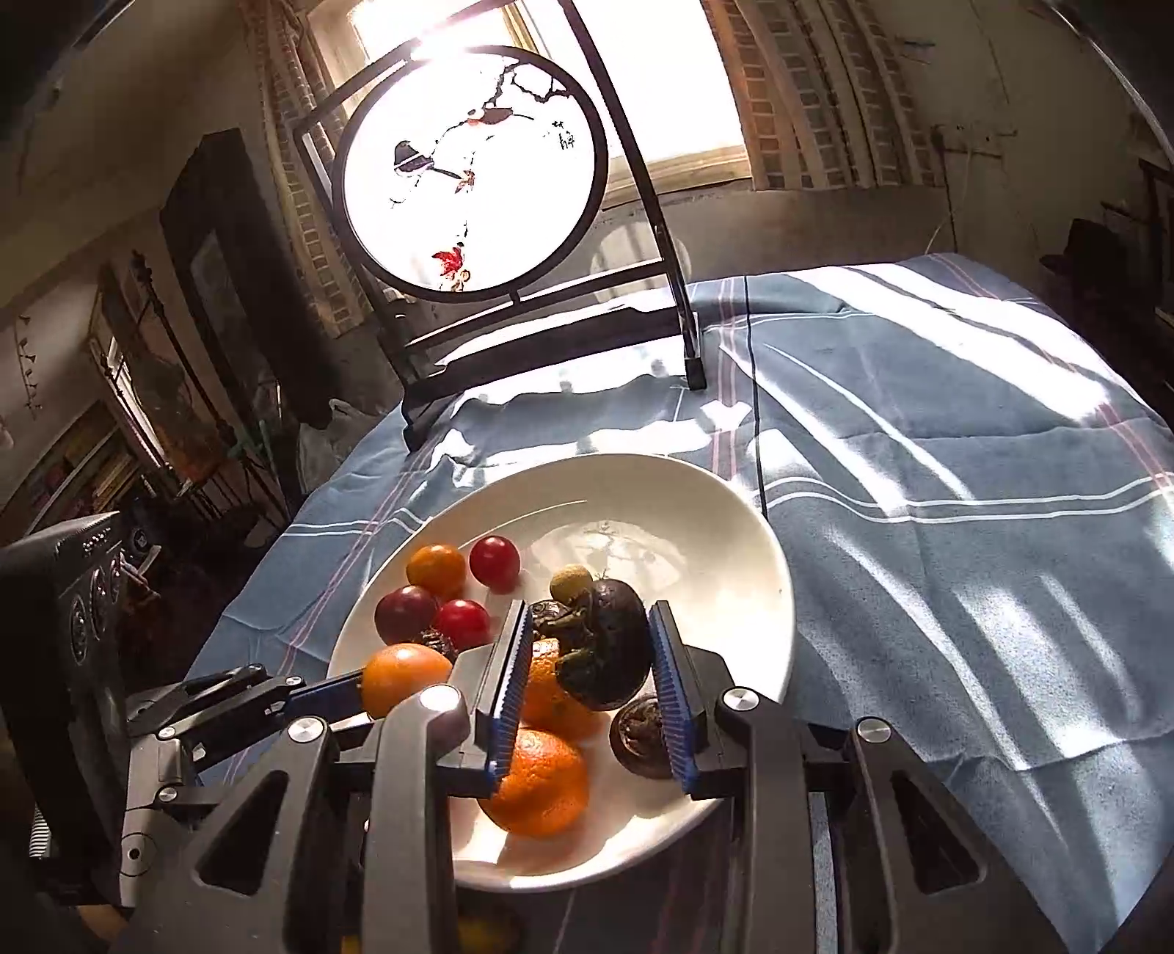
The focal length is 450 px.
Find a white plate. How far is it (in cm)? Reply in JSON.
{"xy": [658, 525], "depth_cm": 25.7}
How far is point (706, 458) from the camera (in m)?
0.312
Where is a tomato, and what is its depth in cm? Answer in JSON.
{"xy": [495, 561], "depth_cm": 26.0}
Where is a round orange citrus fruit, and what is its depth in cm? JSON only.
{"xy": [548, 707], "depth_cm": 16.6}
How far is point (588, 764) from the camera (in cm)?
16.7
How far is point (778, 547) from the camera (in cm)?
18.6
